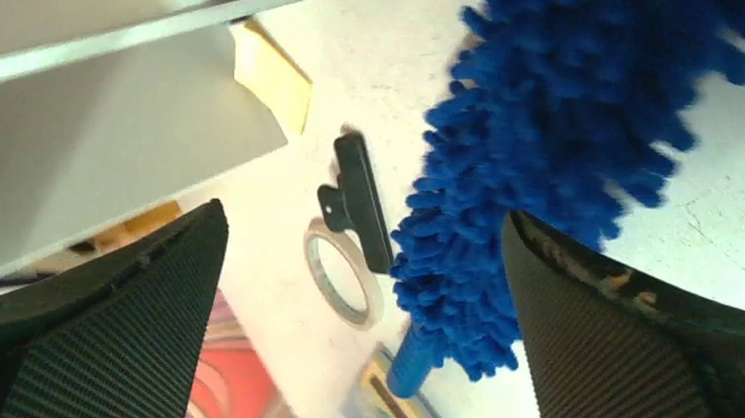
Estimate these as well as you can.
what depth is the yellow sticky block at (267, 72) at
Report lengths in mm.
Answer: Approximately 373 mm
Should you shift left or right to be lined up with the yellow sticky block at (267, 72)?
Answer: Left
